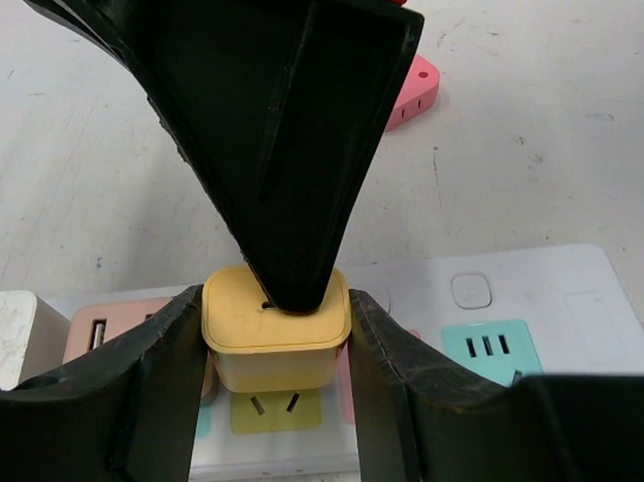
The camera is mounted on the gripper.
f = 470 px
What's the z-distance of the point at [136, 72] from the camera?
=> About 9.7 cm
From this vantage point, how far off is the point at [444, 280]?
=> About 19.9 cm
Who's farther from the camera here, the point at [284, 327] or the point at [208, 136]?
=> The point at [284, 327]
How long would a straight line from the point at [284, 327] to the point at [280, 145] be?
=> About 5.1 cm
